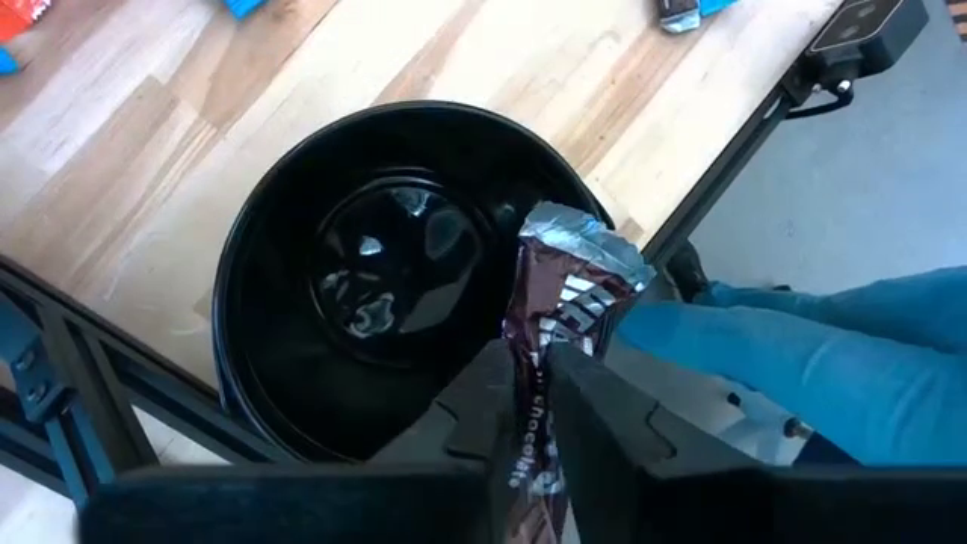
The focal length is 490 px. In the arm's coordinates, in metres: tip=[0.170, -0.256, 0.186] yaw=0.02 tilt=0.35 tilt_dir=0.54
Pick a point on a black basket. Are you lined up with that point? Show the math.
Black basket: at (384, 287)
Spot straight below the gripper: (415, 262)
Error right in the picture ≈ -0.017 m
Error up in the picture ≈ -0.014 m
Picture right, in the arm's axes = (cos(yaw), sin(yaw)) = (cos(0.02), sin(0.02)) = (1.000, 0.020)
Picture up, in the arm's axes = (-sin(yaw), cos(yaw)) = (-0.020, 1.000)
Move = error right × picture right + error up × picture up = -0.017 × (1.000, 0.020) + (-0.014) × (-0.020, 1.000) = (-0.017, -0.014) m
Goal = tip + move = (0.170, -0.256) + (-0.017, -0.014) = (0.153, -0.270) m
Length of the move = √((-0.017)² + (-0.014)²) = 0.022 m
Lined up (within 0.02 m)? 0.022 ≥ 0.02, so no
